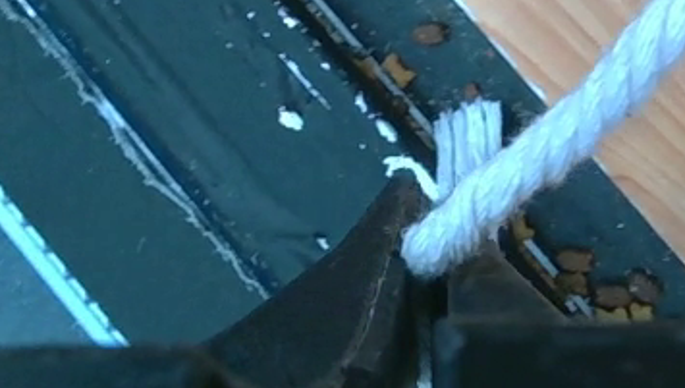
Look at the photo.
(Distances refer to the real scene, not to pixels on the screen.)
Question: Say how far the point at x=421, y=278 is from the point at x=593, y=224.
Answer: 132 millimetres

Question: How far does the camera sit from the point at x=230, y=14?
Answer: 228 millimetres

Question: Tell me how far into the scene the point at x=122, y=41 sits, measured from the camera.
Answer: 246 millimetres

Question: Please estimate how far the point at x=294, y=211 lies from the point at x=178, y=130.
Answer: 42 millimetres

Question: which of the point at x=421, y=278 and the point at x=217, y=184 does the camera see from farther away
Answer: the point at x=217, y=184

